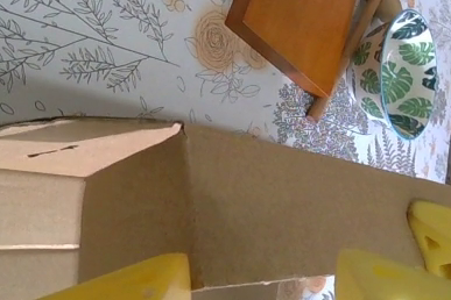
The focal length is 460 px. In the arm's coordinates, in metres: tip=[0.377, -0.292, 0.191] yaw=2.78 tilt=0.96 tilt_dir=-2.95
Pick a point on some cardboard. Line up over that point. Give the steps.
Cardboard: pixel (43, 206)
Spot straight below the gripper: (226, 262)
Gap right in the picture ≈ 0.028 m, ignoring height (the point only appears left of the landing spot because of the viewpoint)
Gap up in the picture ≈ -0.013 m, ignoring height (the point only appears above the landing spot because of the viewpoint)
Picture right, in the arm's axes = (cos(yaw), sin(yaw)) = (cos(2.78), sin(2.78)) = (-0.935, 0.354)
Picture up, in the arm's axes = (-sin(yaw), cos(yaw)) = (-0.354, -0.935)
Move = gap right × picture right + gap up × picture up = 0.028 × (-0.935, 0.354) + (-0.013) × (-0.354, -0.935) = (-0.022, 0.022) m
Goal = tip + move = (0.377, -0.292) + (-0.022, 0.022) = (0.355, -0.270) m
Length of the move = √((-0.022)² + 0.022²) = 0.031 m
Lined up before moving (within 0.02 m)? 0.031 ≥ 0.02, so no
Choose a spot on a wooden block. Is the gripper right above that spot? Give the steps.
Wooden block: pixel (291, 8)
Spot straight below the gripper: (226, 262)
Gap right in the picture ≈ 0.212 m
Gap up in the picture ≈ 0.107 m
Picture right, in the arm's axes = (cos(yaw), sin(yaw)) = (cos(2.78), sin(2.78)) = (-0.935, 0.354)
Picture up, in the arm's axes = (-sin(yaw), cos(yaw)) = (-0.354, -0.935)
Move = gap right × picture right + gap up × picture up = 0.212 × (-0.935, 0.354) + 0.107 × (-0.354, -0.935) = (-0.236, -0.025) m
Goal = tip + move = (0.377, -0.292) + (-0.236, -0.025) = (0.141, -0.317) m
Length of the move = √((-0.236)² + (-0.025)²) = 0.237 m
Lined up (within 0.02 m)? 0.237 ≥ 0.02, so no
